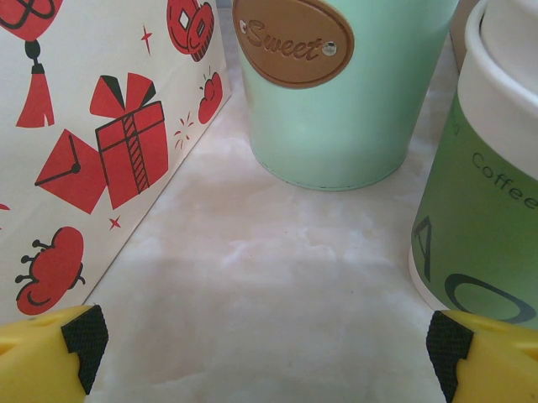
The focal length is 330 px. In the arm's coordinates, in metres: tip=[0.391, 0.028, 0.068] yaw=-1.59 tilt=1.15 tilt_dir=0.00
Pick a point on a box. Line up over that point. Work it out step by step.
Box: at (114, 86)
Spot straight below the gripper: (272, 373)
Error right in the picture ≈ -0.067 m
Error up in the picture ≈ 0.100 m
Picture right, in the arm's axes = (cos(yaw), sin(yaw)) = (cos(-1.59), sin(-1.59)) = (-0.019, -1.000)
Picture up, in the arm's axes = (-sin(yaw), cos(yaw)) = (1.000, -0.019)
Move = error right × picture right + error up × picture up = -0.067 × (-0.019, -1.000) + 0.100 × (1.000, -0.019) = (0.101, 0.065) m
Target = tip + move = (0.391, 0.028) + (0.101, 0.065) = (0.492, 0.093) m
Length of the move = √(0.101² + 0.065²) = 0.120 m
Lined up before the move (within 0.02 m)? 0.120 ≥ 0.02, so no
